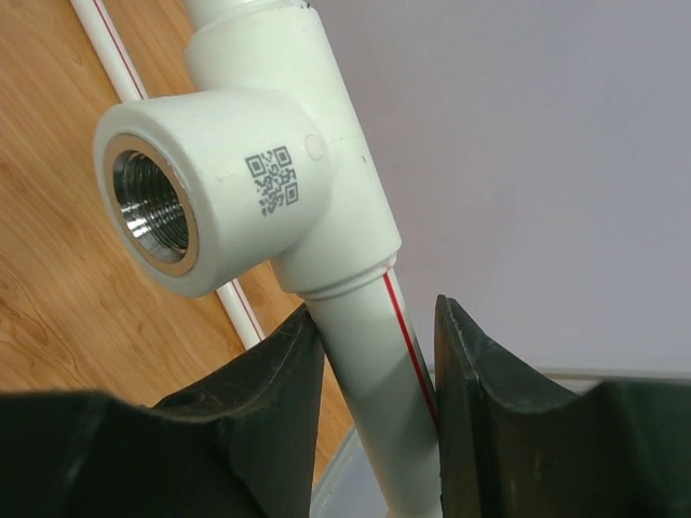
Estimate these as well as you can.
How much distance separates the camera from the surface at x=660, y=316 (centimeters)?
Roughly 48.9 cm.
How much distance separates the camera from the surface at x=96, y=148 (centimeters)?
Roughly 9.3 cm.
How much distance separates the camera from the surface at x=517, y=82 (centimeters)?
Roughly 42.7 cm.
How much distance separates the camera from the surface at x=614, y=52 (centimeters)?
Roughly 37.3 cm.
